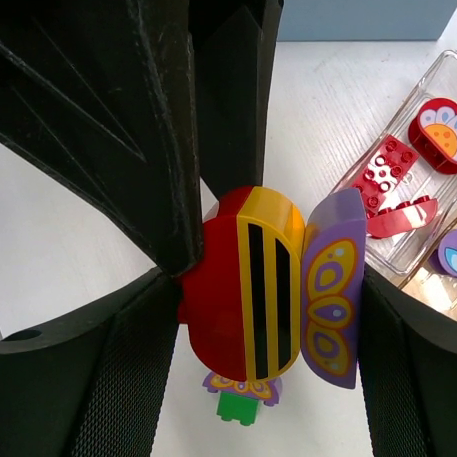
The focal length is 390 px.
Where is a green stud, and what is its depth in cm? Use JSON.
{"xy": [234, 407], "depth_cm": 31.1}
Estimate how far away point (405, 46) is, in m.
0.363
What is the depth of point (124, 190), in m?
0.106
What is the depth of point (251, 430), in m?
0.338
